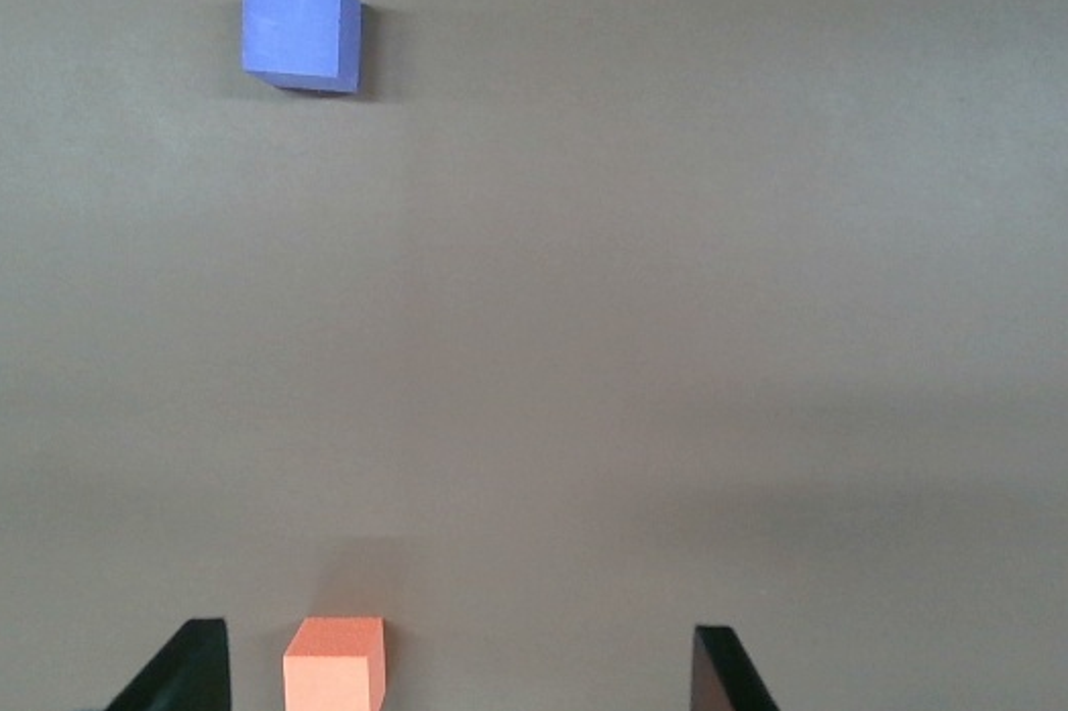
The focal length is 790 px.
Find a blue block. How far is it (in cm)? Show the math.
Location: (300, 15)
Edge pixels: (242, 26), (360, 34)
Span in pixels = √((360 − 242)² + (34 − 26)²) = 118 px
True span ≈ 7.3 cm
Distance from the camera = focal length × true span / span in pixels = 790 × 7.3 / 118 = 48.9 cm
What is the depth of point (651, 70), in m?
0.543
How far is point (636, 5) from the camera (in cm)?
53.6
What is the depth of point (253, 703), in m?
0.620
